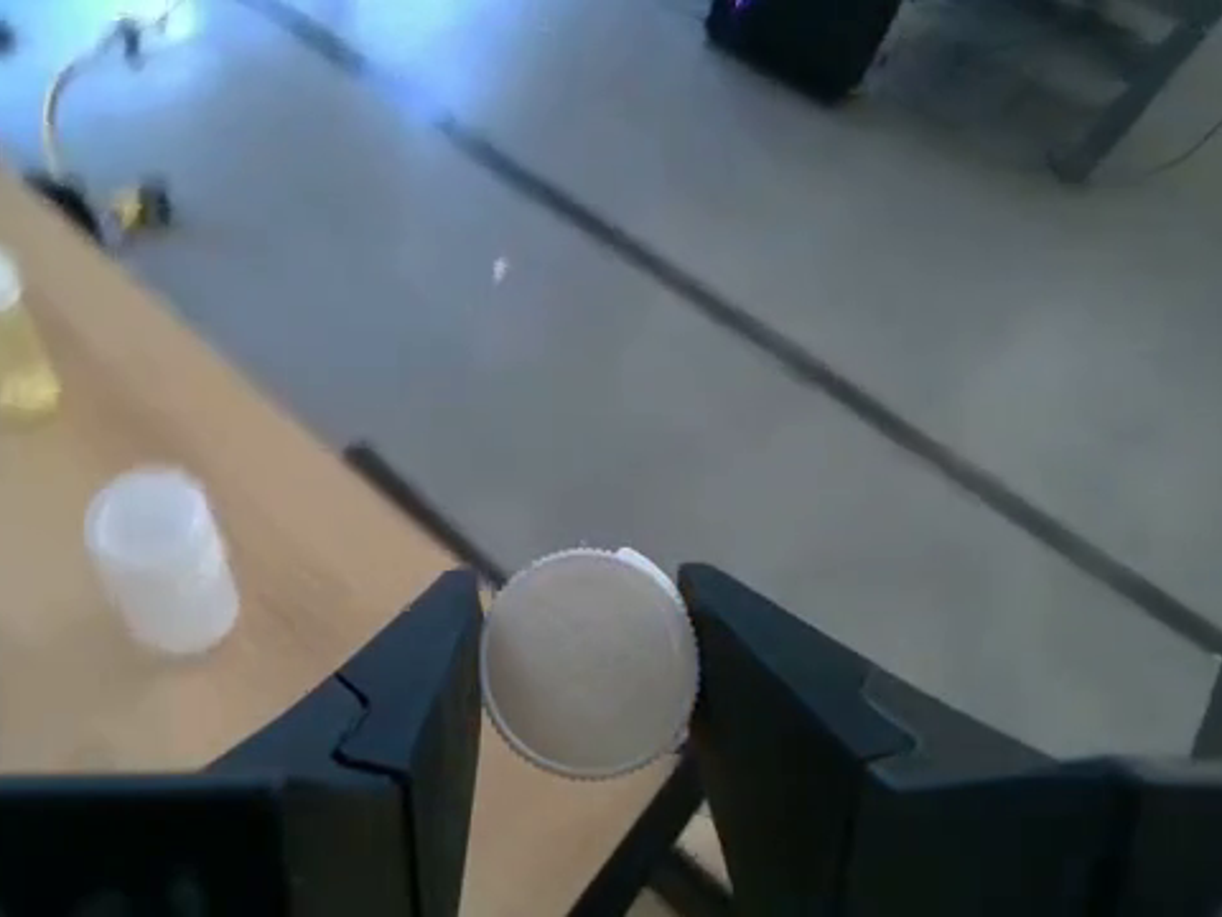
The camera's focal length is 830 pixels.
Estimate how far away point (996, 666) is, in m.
1.47
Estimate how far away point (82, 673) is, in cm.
24.9
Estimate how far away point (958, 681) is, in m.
1.44
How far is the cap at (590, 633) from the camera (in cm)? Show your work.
Actual size ≈ 2.6 cm
Edges: (590, 548), (590, 778)
Size in pixels = 778 - 548 = 230 px
Distance from the camera = focal length * actual size / size in pixels = 830 * 2.6 / 230 = 9.4 cm
